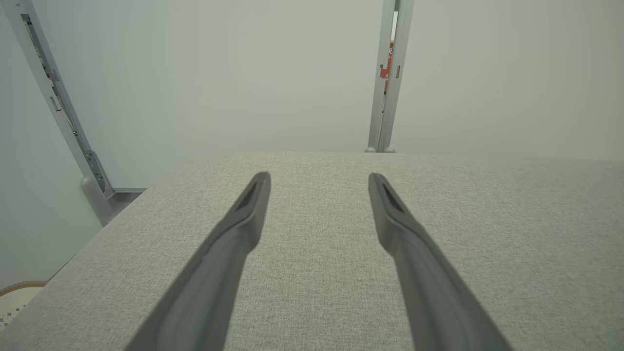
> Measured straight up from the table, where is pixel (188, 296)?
6 inches.
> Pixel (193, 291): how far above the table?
6 inches.
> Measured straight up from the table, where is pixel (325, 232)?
0 inches.
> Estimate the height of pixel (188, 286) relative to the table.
6 inches.
